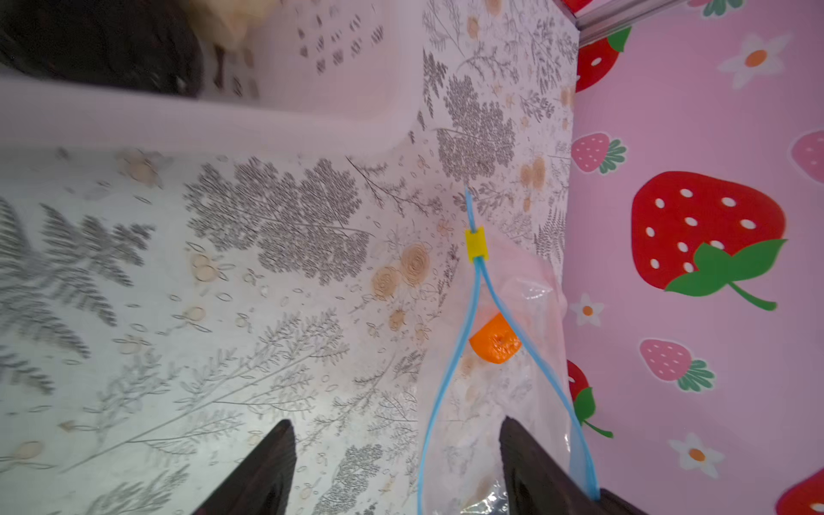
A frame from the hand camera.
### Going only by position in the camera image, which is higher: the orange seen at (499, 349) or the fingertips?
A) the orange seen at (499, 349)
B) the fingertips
A)

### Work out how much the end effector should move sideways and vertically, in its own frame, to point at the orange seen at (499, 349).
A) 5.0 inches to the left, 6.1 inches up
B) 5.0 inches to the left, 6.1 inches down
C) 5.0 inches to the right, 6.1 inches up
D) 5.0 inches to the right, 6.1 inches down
D)

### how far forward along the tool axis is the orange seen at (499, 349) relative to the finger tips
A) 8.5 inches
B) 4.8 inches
A)

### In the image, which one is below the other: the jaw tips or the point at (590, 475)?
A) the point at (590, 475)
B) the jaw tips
A)

